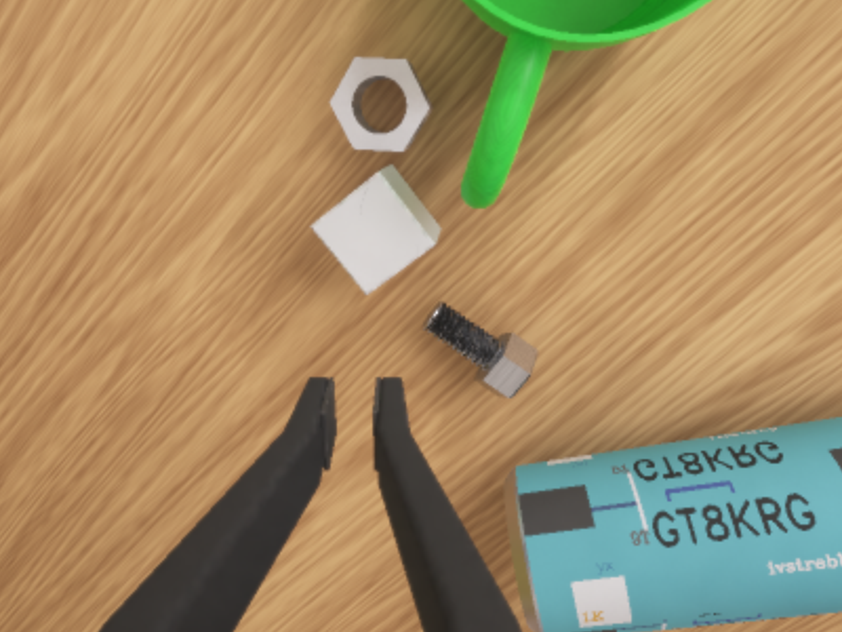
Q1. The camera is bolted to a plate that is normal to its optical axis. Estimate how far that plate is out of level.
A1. 20 deg

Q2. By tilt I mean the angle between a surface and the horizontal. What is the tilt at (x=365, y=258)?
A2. 0 deg

